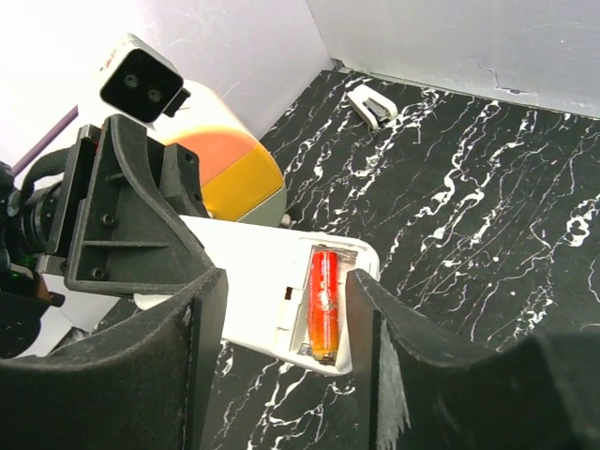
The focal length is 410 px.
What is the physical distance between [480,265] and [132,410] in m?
0.500

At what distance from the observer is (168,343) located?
8.7 cm

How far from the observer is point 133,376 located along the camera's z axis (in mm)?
69

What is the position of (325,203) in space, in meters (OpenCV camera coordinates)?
(0.041, -0.034, 0.655)

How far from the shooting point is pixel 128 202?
0.727 ft

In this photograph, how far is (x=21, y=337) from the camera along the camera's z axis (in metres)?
0.286

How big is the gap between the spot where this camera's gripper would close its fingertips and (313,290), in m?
0.020

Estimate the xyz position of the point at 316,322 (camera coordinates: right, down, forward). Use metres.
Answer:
(0.006, 0.038, 0.159)

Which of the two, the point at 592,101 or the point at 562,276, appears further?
the point at 592,101

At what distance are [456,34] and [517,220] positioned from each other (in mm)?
316

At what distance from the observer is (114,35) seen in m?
0.587

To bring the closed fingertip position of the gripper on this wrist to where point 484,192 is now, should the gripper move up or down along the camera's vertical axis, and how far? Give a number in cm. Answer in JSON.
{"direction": "up", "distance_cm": 6.4}

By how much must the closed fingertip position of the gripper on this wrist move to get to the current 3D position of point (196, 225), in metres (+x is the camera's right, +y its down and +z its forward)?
(-0.047, -0.019, 0.058)

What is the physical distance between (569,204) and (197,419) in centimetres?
53.7

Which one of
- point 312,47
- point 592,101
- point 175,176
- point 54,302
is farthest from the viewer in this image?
point 312,47

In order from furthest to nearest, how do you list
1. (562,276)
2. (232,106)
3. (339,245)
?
(232,106) → (562,276) → (339,245)

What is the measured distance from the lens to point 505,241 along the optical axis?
1.652 ft

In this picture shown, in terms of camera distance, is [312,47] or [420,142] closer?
[420,142]

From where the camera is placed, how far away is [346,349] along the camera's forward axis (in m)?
0.154

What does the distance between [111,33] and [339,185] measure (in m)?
0.404

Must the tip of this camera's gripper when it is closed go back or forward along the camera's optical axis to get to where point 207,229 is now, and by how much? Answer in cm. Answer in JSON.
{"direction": "forward", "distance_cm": 5.4}

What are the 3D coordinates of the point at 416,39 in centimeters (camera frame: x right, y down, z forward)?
(19.9, -31.5, 68.9)

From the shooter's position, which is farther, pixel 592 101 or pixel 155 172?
pixel 592 101

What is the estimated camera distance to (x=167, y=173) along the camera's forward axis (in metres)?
0.259

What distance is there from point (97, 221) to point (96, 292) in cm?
3.8

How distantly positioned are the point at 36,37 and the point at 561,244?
705 millimetres

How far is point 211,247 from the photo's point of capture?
7.78 inches
